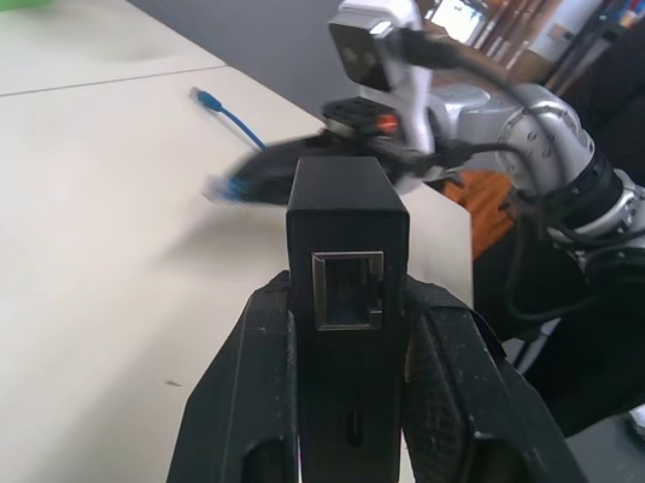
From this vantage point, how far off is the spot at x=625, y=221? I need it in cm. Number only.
35.0

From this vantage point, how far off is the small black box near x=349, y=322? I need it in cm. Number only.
8.1

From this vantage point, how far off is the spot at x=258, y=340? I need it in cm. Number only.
7.2

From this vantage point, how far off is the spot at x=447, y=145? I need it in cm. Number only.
31.0

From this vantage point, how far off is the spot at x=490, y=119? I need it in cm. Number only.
31.7

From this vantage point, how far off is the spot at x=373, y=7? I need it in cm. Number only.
24.0

